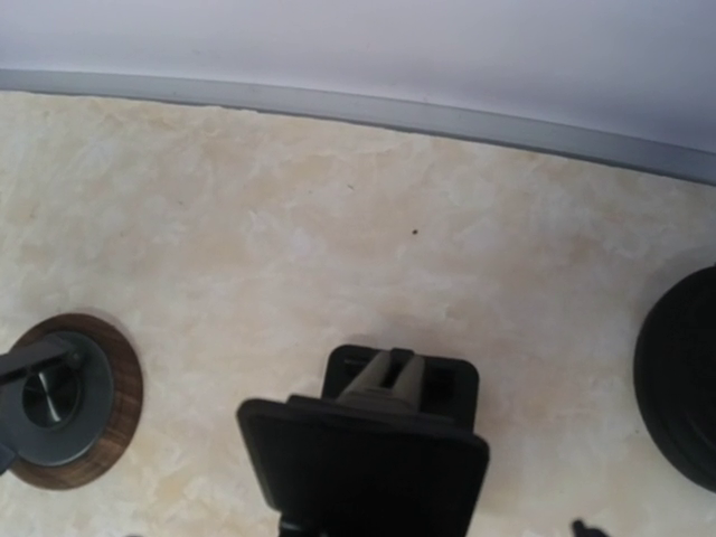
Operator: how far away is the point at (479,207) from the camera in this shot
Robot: 29.5 centimeters
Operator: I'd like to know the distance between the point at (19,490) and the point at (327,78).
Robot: 29.4 centimeters
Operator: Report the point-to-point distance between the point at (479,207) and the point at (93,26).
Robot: 27.5 centimeters
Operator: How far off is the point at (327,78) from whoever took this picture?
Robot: 34.3 centimeters
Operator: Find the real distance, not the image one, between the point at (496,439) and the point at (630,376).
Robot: 7.1 centimeters
